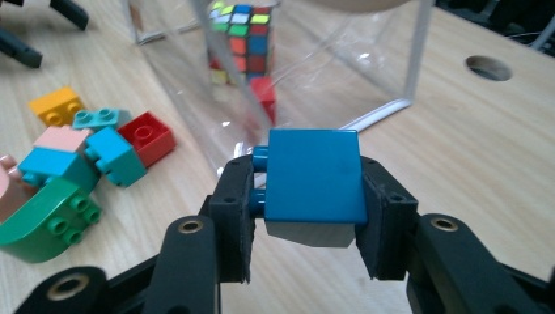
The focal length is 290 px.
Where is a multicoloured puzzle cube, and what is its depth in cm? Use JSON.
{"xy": [241, 20], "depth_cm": 25.7}
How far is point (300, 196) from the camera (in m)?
0.087
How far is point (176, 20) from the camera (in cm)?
36.5
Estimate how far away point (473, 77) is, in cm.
31.2
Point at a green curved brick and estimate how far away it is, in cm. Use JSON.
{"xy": [45, 226], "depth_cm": 16.2}
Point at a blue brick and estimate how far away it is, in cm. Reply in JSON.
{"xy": [113, 153], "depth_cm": 19.2}
